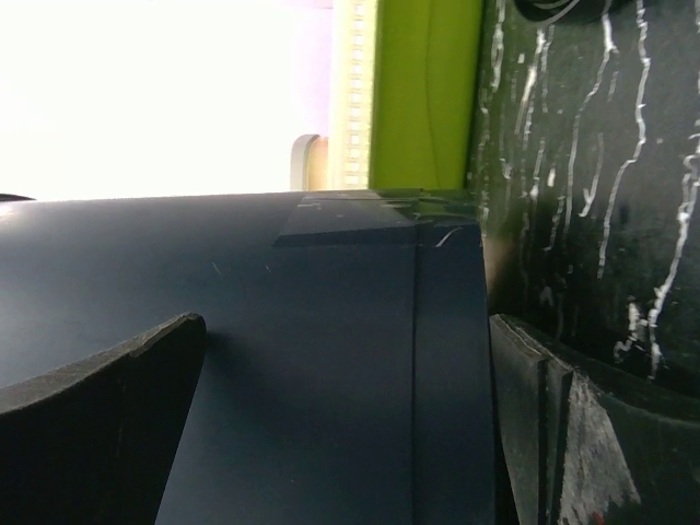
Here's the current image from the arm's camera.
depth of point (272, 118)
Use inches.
It's about 35.6 in away.
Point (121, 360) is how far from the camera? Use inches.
Looks like 3.9 in.
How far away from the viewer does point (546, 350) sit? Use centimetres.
Roughly 10.5 cm from the viewpoint.
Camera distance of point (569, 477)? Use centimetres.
Estimated at 8.9 cm.
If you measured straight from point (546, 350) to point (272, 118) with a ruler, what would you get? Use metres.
~0.870 m
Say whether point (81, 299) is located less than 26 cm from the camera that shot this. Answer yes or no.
yes
